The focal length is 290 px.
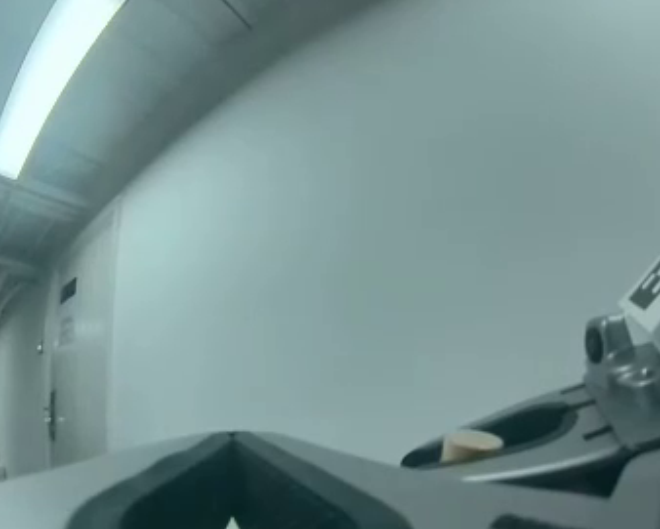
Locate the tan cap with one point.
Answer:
[475,444]

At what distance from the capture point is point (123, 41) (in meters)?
0.88

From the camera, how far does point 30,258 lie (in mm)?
1604

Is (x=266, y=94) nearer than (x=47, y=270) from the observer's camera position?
Yes

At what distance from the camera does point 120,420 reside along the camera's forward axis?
2.561ft

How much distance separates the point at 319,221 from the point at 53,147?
1.64 meters

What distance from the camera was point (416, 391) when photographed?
0.52 m

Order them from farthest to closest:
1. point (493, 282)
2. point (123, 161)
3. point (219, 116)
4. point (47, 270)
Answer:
point (47, 270), point (123, 161), point (219, 116), point (493, 282)

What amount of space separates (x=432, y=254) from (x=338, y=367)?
0.28 meters

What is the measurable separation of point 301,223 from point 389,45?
55.4cm

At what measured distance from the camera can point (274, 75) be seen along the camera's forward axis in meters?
0.90

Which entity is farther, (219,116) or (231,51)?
(231,51)

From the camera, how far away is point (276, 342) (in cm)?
64.7

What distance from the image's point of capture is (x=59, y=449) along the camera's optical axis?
0.95 meters

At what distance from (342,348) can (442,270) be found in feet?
0.78

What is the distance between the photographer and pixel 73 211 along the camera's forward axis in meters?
1.36

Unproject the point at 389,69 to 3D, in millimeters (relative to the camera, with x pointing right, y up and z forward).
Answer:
(178, 496, 723)

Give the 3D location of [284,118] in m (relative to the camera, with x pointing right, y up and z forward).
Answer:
(-0.114, 0.432, 0.826)
